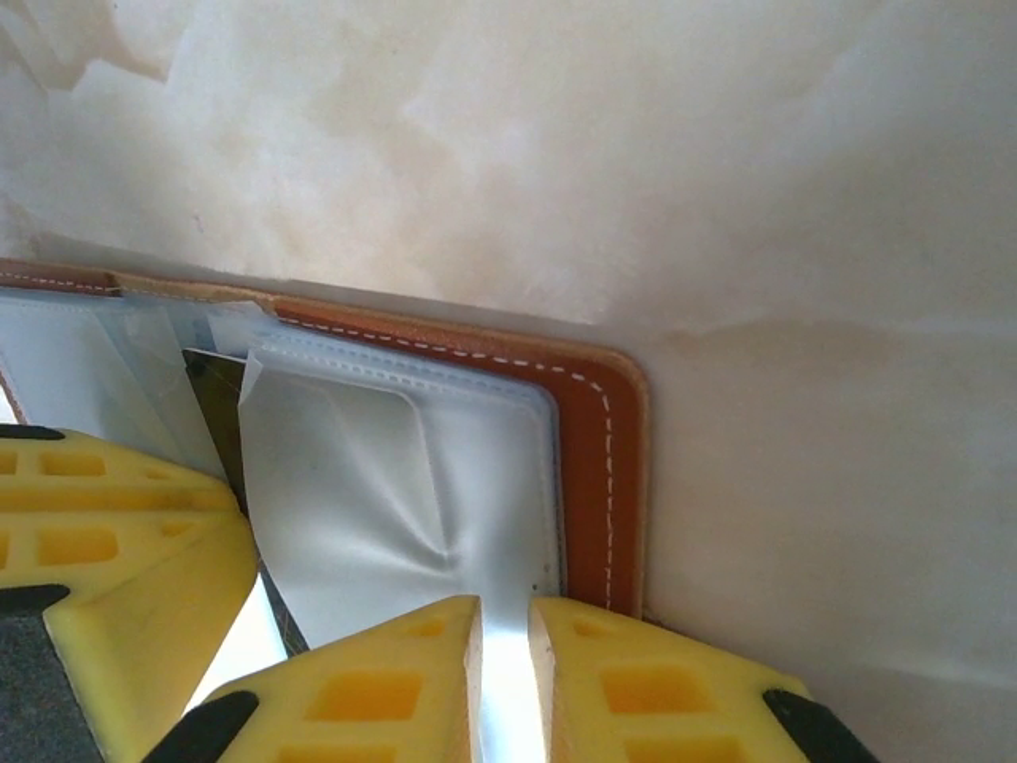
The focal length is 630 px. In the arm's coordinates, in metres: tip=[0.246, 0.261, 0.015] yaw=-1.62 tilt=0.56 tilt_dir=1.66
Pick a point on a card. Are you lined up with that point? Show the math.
Card: at (215, 406)
Going straight down, the gripper lands at: (517, 619)
Gap right in the picture ≈ -0.062 m
Gap up in the picture ≈ 0.019 m
Picture right, in the arm's axes = (cos(yaw), sin(yaw)) = (cos(-1.62), sin(-1.62)) = (-0.049, -0.999)
Picture up, in the arm's axes = (-sin(yaw), cos(yaw)) = (0.999, -0.049)
Move = gap right × picture right + gap up × picture up = -0.062 × (-0.049, -0.999) + 0.019 × (0.999, -0.049) = (0.022, 0.061) m
Goal = tip + move = (0.246, 0.261) + (0.022, 0.061) = (0.268, 0.322) m
Distance to move = √(0.022² + 0.061²) = 0.065 m
Lined up (within 0.02 m)? 0.065 ≥ 0.02, so no
